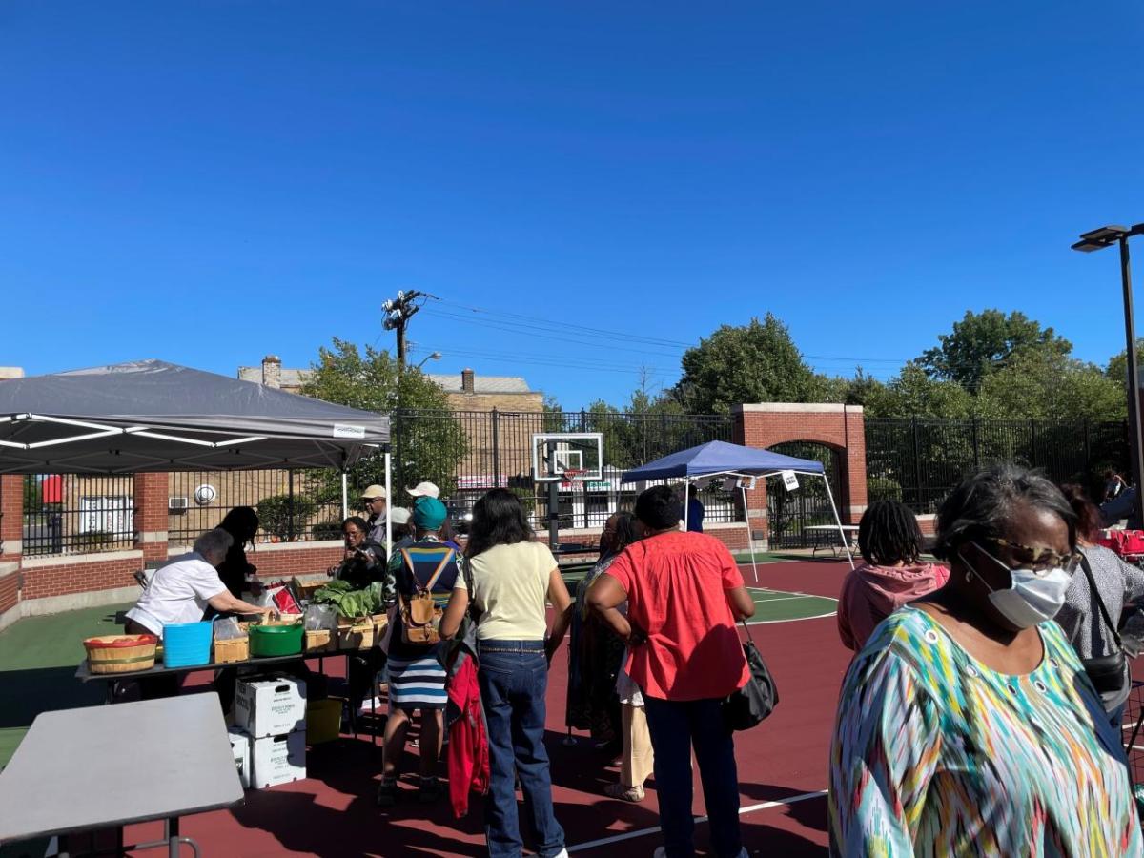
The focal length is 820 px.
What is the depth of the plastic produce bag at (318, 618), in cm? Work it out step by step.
Opposite edges: (303, 615), (337, 615)
Real span ≈ 26.8 cm
Apparent span = 337 − 303 = 34 px
Depth = focal length × real span / apparent span = 820 × 26.8 / 34 = 646.4 cm
